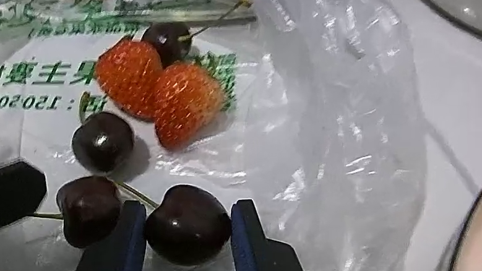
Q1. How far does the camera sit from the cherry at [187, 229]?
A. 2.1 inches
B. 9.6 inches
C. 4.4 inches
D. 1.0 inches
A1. C

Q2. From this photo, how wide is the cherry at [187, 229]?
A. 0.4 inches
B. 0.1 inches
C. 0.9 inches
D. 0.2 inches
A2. C

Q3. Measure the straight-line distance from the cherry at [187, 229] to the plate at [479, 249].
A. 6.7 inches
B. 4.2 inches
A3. B

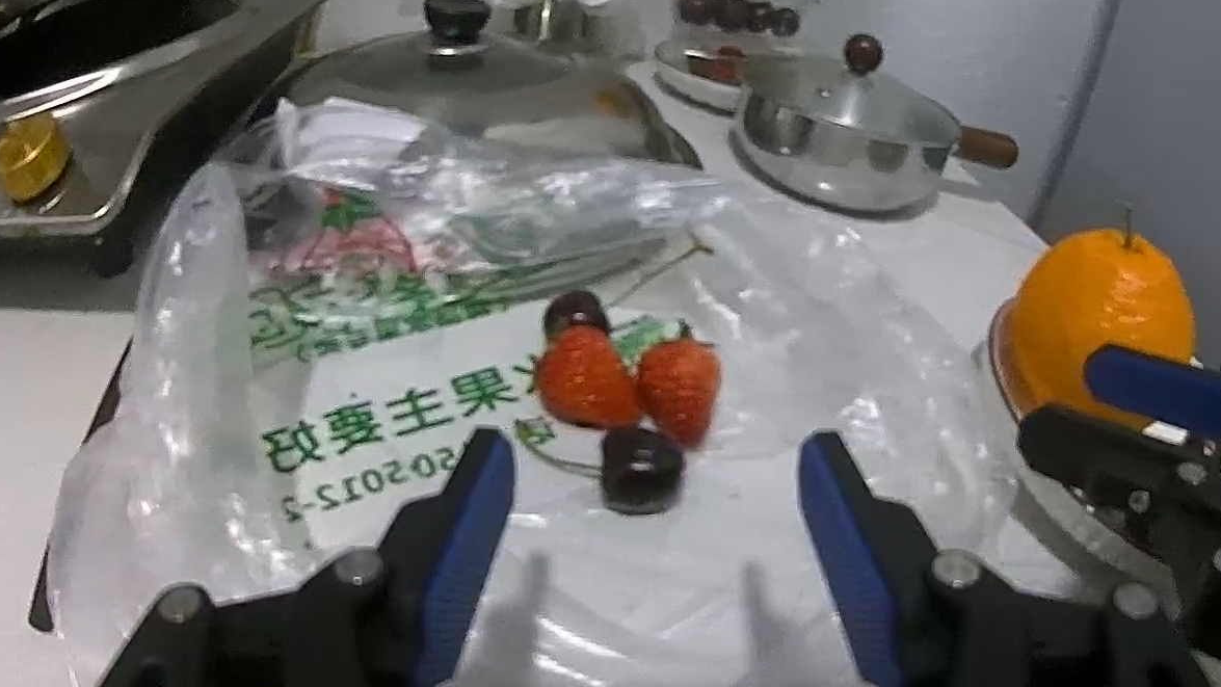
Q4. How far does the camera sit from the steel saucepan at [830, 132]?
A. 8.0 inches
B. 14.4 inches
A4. B

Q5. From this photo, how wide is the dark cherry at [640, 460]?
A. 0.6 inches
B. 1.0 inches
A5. B

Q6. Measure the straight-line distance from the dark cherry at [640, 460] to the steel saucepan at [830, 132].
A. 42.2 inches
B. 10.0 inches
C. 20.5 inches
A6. B

